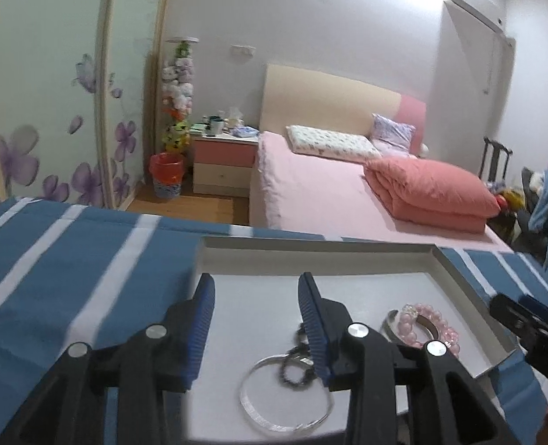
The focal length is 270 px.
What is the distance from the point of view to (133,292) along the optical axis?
0.771 ft

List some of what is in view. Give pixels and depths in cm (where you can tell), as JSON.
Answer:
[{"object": "black bead string", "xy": [295, 372]}, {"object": "pink bead bracelet", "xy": [406, 328]}, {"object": "white tray", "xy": [314, 245], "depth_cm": 30.7}, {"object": "thin silver ring bangle", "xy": [284, 404]}]

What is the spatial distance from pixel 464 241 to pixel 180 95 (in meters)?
2.03

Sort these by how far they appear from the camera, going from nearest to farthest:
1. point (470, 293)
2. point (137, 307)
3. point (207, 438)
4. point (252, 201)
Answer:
point (207, 438) → point (137, 307) → point (470, 293) → point (252, 201)

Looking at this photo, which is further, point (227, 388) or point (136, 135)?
point (136, 135)

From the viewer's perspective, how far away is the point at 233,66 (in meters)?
1.84

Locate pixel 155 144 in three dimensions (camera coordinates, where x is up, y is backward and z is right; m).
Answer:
(0.644, -1.999, -0.967)

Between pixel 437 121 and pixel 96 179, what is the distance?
2.83 metres

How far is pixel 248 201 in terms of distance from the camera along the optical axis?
2012mm

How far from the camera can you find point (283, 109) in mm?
1974

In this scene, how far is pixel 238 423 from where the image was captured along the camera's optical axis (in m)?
0.15

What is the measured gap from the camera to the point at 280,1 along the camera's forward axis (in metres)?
1.58

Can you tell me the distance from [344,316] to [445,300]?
0.964 ft

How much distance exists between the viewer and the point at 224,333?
0.719 feet

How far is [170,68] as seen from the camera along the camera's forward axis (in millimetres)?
1616

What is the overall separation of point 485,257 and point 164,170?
184.3 cm

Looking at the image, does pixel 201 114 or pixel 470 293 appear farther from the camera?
pixel 201 114

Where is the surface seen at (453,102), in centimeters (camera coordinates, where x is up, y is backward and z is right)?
(116.6, -205.0, 180.3)
